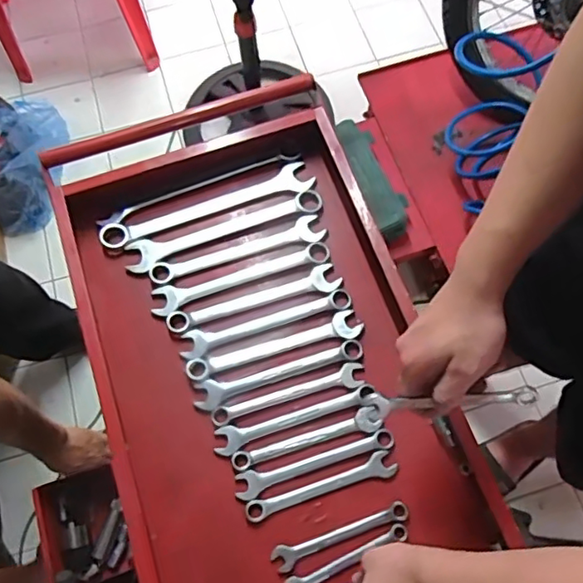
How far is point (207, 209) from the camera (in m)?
0.72
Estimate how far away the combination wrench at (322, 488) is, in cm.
60.4
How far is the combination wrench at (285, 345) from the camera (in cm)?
66.2
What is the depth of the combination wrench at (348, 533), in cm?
58.3
